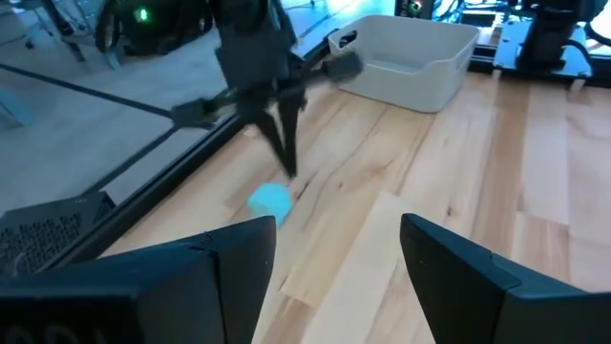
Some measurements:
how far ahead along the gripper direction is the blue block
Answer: 20.6 centimetres
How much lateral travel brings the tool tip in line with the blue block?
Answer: left 5.2 centimetres
